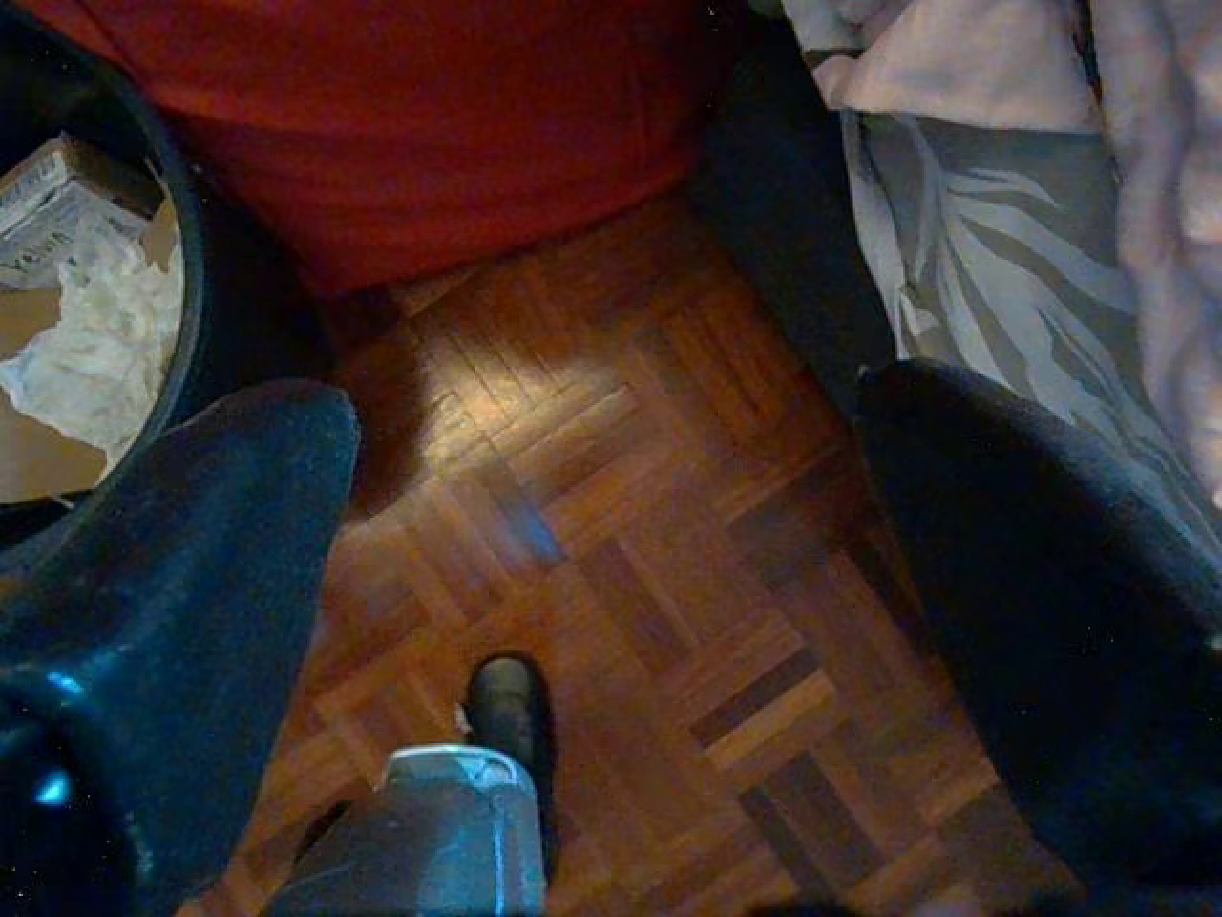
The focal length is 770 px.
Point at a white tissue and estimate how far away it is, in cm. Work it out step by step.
Location: (86, 377)
Edge pixels: (54, 426), (147, 261)
Apparent span = √((147 − 54)² + (426 − 261)²) = 189 px
Physical span ≈ 11.8 cm
Distance from the camera = focal length × physical span / apparent span = 770 × 11.8 / 189 = 48.1 cm
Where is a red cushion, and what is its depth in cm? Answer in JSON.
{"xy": [409, 138], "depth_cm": 45.2}
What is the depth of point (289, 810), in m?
0.642
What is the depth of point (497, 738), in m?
0.596
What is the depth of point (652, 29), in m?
0.491
